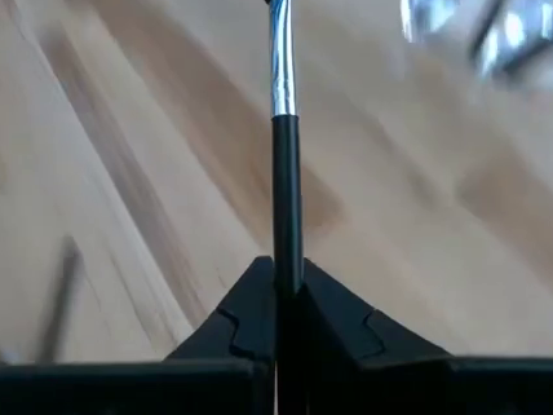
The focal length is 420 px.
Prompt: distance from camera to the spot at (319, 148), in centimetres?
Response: Roughly 21.6cm from the viewpoint.

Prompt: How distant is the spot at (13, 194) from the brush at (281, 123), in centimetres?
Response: Around 18.8cm.

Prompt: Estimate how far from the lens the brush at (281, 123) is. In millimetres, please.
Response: Its depth is about 93mm.

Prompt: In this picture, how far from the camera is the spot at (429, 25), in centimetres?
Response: It's about 25.0cm away.

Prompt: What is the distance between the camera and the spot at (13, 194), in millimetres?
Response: The depth is 215mm.

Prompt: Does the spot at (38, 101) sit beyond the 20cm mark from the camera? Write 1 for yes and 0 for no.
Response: 1

